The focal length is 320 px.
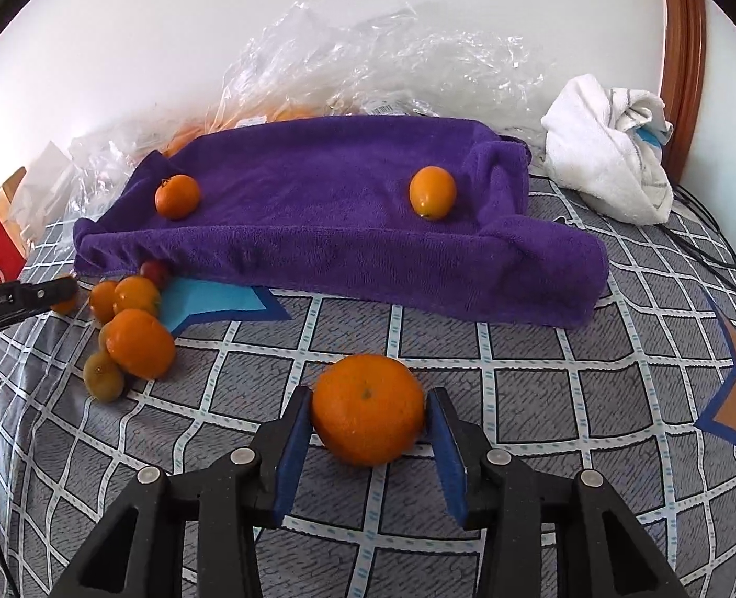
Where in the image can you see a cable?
(713, 262)

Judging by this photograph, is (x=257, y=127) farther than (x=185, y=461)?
Yes

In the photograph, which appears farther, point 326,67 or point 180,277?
point 326,67

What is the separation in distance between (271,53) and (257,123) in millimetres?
111

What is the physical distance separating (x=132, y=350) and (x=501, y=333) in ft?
0.592

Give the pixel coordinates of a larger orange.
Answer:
(367, 407)

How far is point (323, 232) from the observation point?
0.152 m

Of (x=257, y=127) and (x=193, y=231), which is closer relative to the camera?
(x=193, y=231)

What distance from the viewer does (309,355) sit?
148mm

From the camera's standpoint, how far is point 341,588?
76mm

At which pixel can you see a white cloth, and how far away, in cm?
(610,162), 17.8 cm

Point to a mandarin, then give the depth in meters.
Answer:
(177, 196), 0.228 meters

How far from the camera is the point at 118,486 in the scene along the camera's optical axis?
3.86 inches

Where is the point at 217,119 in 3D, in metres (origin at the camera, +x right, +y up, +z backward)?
(-0.210, 0.254, -0.366)

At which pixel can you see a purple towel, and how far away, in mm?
(323,204), 230 mm

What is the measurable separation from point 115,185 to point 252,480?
0.428 meters

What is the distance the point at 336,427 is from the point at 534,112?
0.408 meters

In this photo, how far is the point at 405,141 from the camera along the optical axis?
28.6cm

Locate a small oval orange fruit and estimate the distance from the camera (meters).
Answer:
[432,192], 0.191 meters

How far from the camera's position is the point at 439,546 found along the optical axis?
0.085 metres

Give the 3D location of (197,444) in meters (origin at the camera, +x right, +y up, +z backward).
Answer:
(-0.075, -0.063, -0.117)

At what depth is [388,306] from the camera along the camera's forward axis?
0.163m

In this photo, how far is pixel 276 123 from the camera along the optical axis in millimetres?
306
